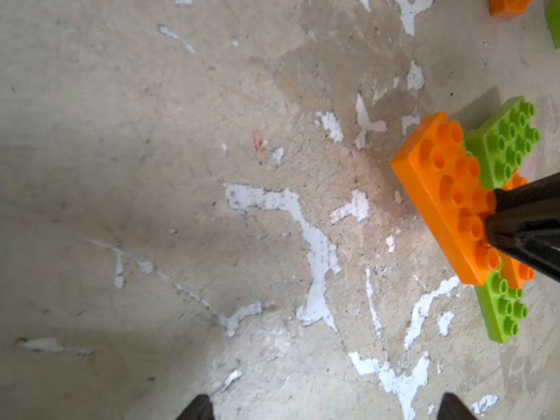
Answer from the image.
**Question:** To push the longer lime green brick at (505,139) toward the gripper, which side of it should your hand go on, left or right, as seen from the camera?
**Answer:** right

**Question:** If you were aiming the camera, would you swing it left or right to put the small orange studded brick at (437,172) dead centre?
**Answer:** right

